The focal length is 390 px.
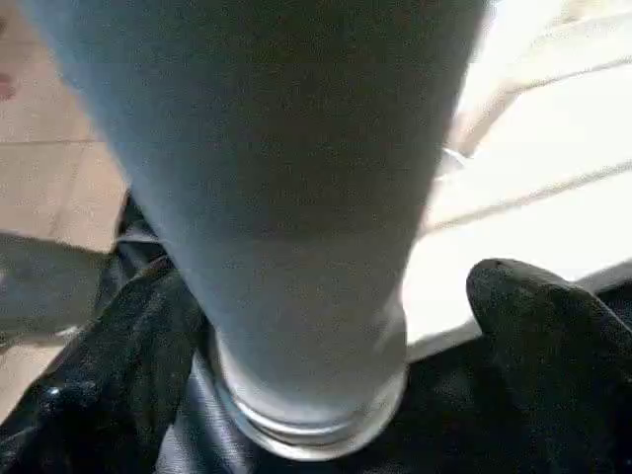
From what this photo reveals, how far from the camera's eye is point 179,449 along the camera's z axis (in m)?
0.142

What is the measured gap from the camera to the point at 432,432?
144 millimetres

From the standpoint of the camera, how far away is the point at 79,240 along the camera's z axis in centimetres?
92.5

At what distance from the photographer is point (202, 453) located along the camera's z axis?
0.463ft

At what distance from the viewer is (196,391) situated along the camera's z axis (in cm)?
15.0

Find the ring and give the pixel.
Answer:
(306, 424)

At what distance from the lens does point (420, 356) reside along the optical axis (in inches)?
6.17

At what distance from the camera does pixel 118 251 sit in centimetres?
16.3
